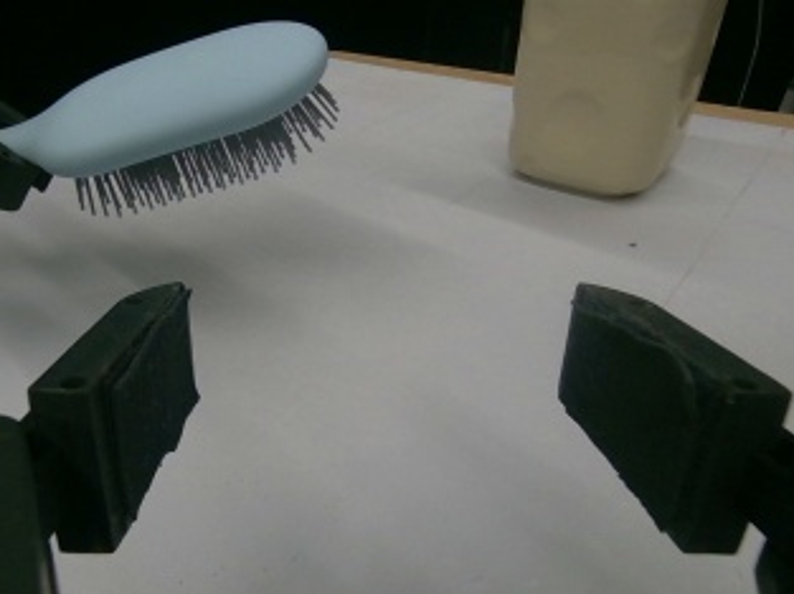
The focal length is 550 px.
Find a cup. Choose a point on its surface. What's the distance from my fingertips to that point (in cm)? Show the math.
Where the fingertips would meet: at (376, 346), depth ≈ 11.2 cm
Cup: at (610, 87), depth ≈ 26.2 cm
Forward = object depth - fingertip depth = 26.2 - 11.2 = 15.0 cm
Right of the fingertips ≈ 12.4 cm
Down from the fingertips ≈ -11.3 cm
Distance = sqrt(forward^2 + right^2 + down^2) = sqrt(15.0^2 + 12.4^2 + (-11.3)^2) = 22.5 cm
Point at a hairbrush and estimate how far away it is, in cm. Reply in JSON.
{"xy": [178, 97], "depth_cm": 18.8}
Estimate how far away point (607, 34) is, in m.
0.252
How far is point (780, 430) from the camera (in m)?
0.069
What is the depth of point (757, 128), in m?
0.364
